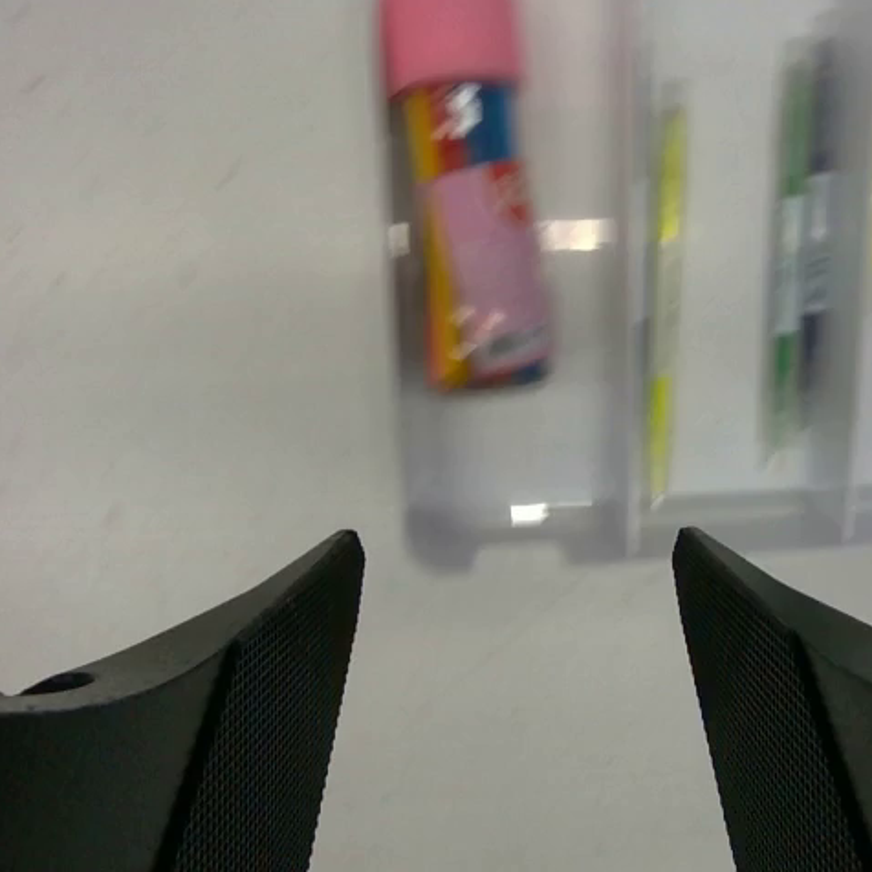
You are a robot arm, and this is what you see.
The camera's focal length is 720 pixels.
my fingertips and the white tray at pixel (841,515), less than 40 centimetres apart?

yes

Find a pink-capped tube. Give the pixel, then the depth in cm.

(462,195), 21.3 centimetres

